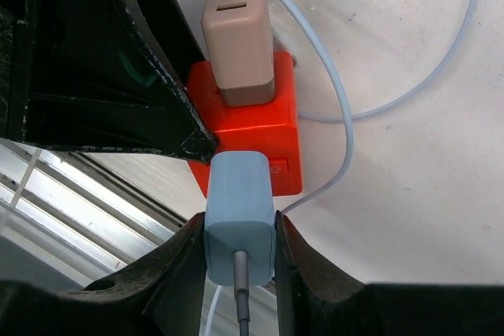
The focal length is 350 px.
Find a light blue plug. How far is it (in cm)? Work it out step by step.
Pixel: (239, 216)
Edges: (205, 218), (274, 218)
Size in the image = 274 − 205 = 69 px
True size ≈ 2.5 cm
Distance from the camera = focal length × true size ÷ size in the image = 350 × 2.5 ÷ 69 = 12.7 cm
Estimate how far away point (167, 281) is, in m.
0.08
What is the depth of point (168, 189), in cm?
26.1
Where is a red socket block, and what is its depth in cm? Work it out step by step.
Pixel: (265, 128)
Edges: (210, 130), (297, 122)
Size in the image = √((297 − 210)² + (130 − 122)²) = 87 px
True size ≈ 4.1 cm
Distance from the camera = focal length × true size ÷ size in the image = 350 × 4.1 ÷ 87 = 16.5 cm
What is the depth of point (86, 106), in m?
0.13
